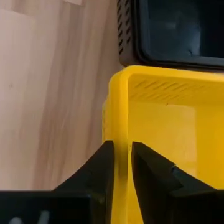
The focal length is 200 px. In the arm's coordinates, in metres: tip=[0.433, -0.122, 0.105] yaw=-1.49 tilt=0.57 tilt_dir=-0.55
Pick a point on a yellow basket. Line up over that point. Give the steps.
Yellow basket: pixel (206, 137)
Where the gripper would land: (125, 147)
Offset right in the picture ≈ 0.115 m
Offset up in the picture ≈ 0.003 m
Picture right, in the arm's axes = (cos(yaw), sin(yaw)) = (cos(-1.49), sin(-1.49)) = (0.081, -0.997)
Picture up, in the arm's axes = (-sin(yaw), cos(yaw)) = (0.997, 0.081)
Move = offset right · picture right + offset up · picture up = 0.115 · (0.081, -0.997) + 0.003 · (0.997, 0.081) = (0.012, -0.114) m
Goal = tip + move = (0.433, -0.122) + (0.012, -0.114) = (0.445, -0.236) m
Distance to move = √(0.012² + (-0.114)²) = 0.115 m
Lined up already (within 0.02 m)? 0.115 ≥ 0.02, so no
